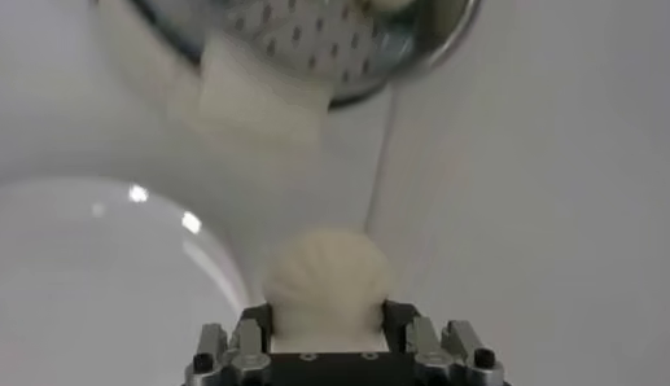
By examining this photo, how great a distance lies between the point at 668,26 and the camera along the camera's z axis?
1.153 ft

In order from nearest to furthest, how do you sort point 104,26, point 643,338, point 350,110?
point 643,338, point 104,26, point 350,110

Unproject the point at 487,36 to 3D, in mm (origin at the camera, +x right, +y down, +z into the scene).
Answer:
(178, -182, 520)

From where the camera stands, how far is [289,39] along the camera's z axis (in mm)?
334

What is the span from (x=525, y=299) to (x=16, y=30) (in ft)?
1.62

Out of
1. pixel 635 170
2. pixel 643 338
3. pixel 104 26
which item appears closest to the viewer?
pixel 643 338

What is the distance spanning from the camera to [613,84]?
371 millimetres

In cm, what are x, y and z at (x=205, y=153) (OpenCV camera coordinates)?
(-13.4, -4.0, 43.4)

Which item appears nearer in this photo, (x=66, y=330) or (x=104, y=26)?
(x=66, y=330)

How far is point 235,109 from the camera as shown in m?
0.26

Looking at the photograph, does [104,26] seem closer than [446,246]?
Yes

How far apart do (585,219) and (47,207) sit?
17.47 inches

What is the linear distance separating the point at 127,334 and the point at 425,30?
37.7 cm

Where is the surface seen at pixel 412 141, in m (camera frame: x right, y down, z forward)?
(0.102, -0.067, 0.579)

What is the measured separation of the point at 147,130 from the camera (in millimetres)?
404

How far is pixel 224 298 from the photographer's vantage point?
1.376ft

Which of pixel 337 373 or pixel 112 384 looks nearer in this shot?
pixel 337 373

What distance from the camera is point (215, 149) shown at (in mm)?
440

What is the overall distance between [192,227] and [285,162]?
0.440 ft

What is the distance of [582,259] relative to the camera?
34.6 centimetres

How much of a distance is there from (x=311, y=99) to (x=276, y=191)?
21.6 centimetres

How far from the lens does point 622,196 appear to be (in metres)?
0.34

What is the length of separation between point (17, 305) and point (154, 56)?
0.24 meters
